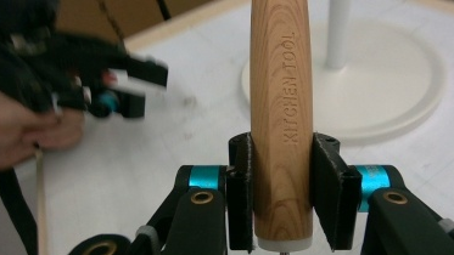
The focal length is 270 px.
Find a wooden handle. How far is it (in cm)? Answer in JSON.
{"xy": [280, 30], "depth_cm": 9.4}
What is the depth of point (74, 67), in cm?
23.8
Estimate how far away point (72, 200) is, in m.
0.25
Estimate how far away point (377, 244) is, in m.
0.07
